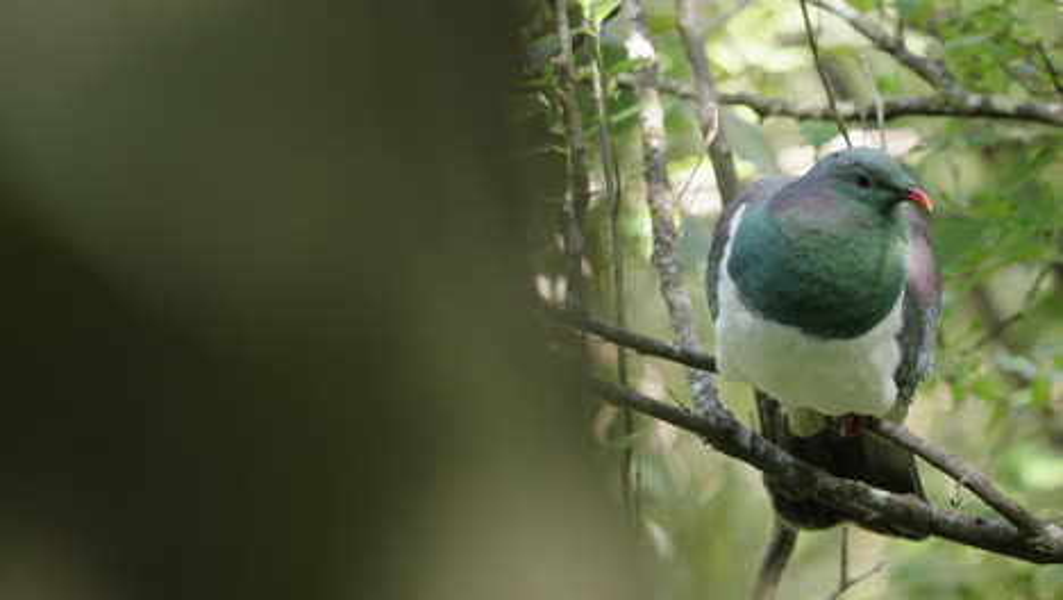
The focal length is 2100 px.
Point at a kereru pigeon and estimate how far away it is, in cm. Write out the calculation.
Location: (830, 317)
Endpoints: (825, 157), (834, 521)
Span in the image = √((834 - 825)² + (521 - 157)²) = 364 px
Physical span ≈ 30.9 cm
Distance from the camera = focal length · physical span / span in the image = 2100 · 30.9 / 364 = 178.3 cm
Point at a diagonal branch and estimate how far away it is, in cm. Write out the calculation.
Location: (964, 478)
Endpoints: (875, 419), (1043, 532)
Span in the image = √((1043 - 875)² + (532 - 419)²) = 202 px
Physical span ≈ 16.1 cm
Distance from the camera = focal length · physical span / span in the image = 2100 · 16.1 / 202 = 167.4 cm
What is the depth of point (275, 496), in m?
0.863
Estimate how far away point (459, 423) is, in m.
0.876
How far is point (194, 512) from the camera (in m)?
0.856
